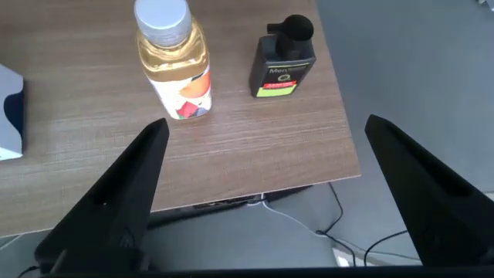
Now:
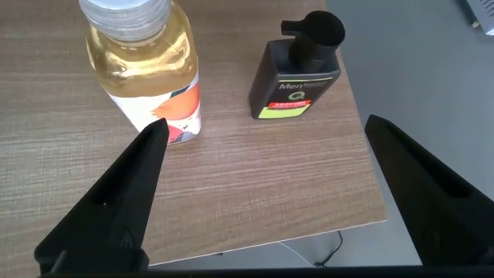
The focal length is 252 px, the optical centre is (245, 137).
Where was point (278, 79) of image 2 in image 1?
[267, 66]
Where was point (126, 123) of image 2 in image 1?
[157, 103]
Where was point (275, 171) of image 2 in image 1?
[271, 138]
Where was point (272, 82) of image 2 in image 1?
[264, 68]
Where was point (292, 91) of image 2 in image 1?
[279, 74]
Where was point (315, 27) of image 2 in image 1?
[291, 27]
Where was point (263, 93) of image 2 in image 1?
[258, 76]
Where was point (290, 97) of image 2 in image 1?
[279, 79]
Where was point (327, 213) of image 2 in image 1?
[312, 170]
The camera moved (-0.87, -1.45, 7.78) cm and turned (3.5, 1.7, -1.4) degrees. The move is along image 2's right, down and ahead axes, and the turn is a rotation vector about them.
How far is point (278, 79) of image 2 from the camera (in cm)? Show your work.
In image 1: (267, 66)
Lens distortion: small
With the camera's turn undone = (267, 66) rotated by (-3.5, -1.7, 1.4) degrees = (261, 83)
Shift in x = 261 - 278 = -17 px
Pixels from centre = 261 - 245 = 16 px
Depth = (focal length * move right - pixels from centre * move ahead) / shift = (252 * (-0.87) - 16 * 7.78) / (-17) = (-219.24 - 124.48) / (-17) = -343.72 / (-17) = 20.2 cm
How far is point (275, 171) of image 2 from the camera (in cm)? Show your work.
In image 1: (271, 138)
Lens distortion: small
With the camera's turn undone = (271, 138) rotated by (-3.5, -1.7, 1.4) degrees = (263, 154)
Shift in y = 154 - 171 = -17 px
Pixels from centre = 154 - 137 = 17 px
Depth = (focal length * move down - pixels from centre * move ahead) / shift = (252 * (-1.45) - 17 * 7.78) / (-17) = (-365.4 - 132.26) / (-17) = -497.66 / (-17) = 29.3 cm
